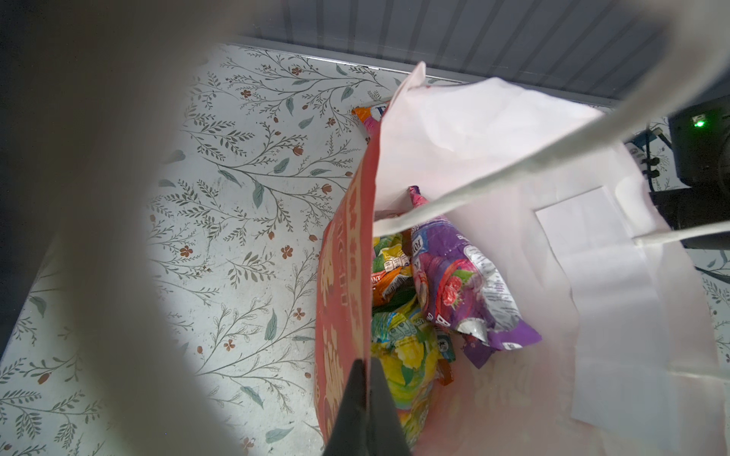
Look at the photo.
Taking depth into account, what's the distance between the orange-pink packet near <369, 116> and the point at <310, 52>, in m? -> 0.172
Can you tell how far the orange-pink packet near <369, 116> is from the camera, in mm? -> 404
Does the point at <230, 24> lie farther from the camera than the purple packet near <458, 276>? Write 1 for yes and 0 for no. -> 1
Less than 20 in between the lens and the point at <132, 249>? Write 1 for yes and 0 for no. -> 1
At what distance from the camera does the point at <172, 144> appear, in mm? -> 373
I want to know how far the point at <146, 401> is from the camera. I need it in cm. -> 28.6
